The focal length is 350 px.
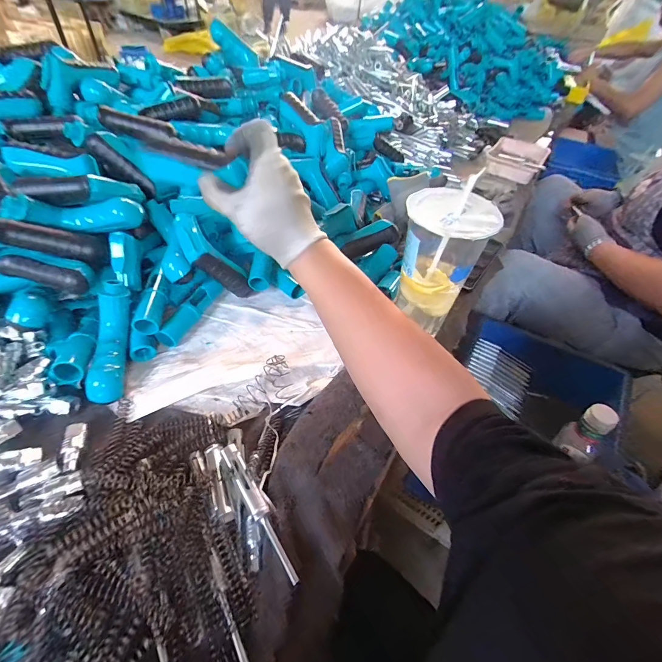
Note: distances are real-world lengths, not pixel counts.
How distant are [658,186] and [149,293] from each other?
1435 mm

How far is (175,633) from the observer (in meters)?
0.265

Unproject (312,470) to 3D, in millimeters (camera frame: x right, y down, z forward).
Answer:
(-18, 133, 329)

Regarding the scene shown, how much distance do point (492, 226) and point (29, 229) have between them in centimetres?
52.0

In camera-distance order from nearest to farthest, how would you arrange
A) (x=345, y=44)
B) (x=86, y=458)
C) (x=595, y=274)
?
(x=86, y=458) < (x=595, y=274) < (x=345, y=44)

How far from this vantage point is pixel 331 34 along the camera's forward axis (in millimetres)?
1018

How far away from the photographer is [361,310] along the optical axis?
12.79 inches

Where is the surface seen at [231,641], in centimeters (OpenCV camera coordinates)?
(-7.6, 23.8, 26.7)

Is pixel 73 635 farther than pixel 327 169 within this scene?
No

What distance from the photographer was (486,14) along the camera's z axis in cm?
185.7

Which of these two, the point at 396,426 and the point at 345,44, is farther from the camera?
the point at 345,44

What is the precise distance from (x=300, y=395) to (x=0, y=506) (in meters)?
0.294

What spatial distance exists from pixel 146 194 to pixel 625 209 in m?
1.341

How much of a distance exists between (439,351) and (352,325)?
0.084 meters

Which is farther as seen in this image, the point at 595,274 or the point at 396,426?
the point at 595,274

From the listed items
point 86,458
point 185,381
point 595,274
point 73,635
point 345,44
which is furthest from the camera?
point 345,44

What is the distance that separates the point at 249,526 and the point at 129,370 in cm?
25.8

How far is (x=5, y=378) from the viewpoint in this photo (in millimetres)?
397

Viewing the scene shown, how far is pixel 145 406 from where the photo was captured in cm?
40.7

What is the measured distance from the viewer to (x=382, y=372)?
332 mm

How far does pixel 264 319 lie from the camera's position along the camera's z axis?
1.696 ft

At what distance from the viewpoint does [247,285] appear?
52.8cm

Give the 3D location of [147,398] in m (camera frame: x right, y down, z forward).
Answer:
(-0.218, 0.080, 0.411)
